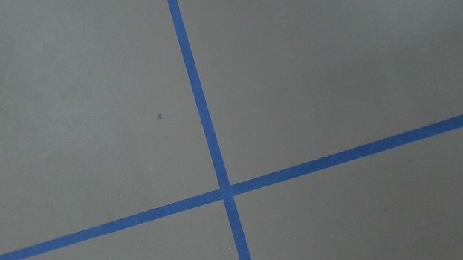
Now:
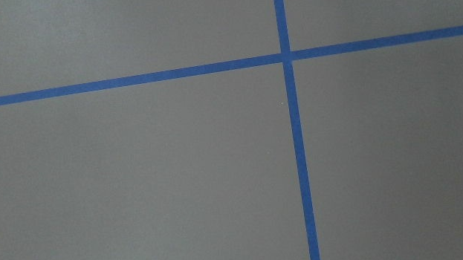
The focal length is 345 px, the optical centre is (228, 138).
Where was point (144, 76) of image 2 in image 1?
[74, 236]
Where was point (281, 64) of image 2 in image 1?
[222, 201]
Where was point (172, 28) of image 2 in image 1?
[100, 177]
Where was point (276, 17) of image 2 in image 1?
[209, 149]
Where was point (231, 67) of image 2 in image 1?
[167, 212]
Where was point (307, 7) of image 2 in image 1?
[241, 133]
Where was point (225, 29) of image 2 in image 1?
[156, 170]
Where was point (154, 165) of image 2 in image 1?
out of view
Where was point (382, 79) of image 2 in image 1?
[341, 203]
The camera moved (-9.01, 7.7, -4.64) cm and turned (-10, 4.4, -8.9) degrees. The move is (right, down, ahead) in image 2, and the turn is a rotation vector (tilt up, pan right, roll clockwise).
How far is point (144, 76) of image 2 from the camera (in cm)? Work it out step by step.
Same point in image 1: (74, 236)
Lens distortion: small
Corrected for the turn = (74, 236) rotated by (10, -4.4, 8.9) degrees = (37, 149)
Parallax in x = 37 - 144 = -107 px
Pixels from centre = 37 - 228 = -191 px
Depth = (focal length * move right - pixels from centre * move ahead) / parallax = (345 * (-9.01) - (-191) * (-4.64)) / (-107) = (-3108.45 - 886.24) / (-107) = -3994.69 / (-107) = 37.3 cm
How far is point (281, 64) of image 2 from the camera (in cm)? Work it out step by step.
Same point in image 1: (222, 201)
Lens distortion: small
Corrected for the turn = (222, 201) rotated by (10, -4.4, 8.9) degrees = (191, 137)
Parallax in x = 191 - 281 = -90 px
Pixels from centre = 191 - 228 = -37 px
Depth = (focal length * move right - pixels from centre * move ahead) / parallax = (345 * (-9.01) - (-37) * (-4.64)) / (-90) = (-3108.45 - 171.68) / (-90) = -3280.13 / (-90) = 36.4 cm
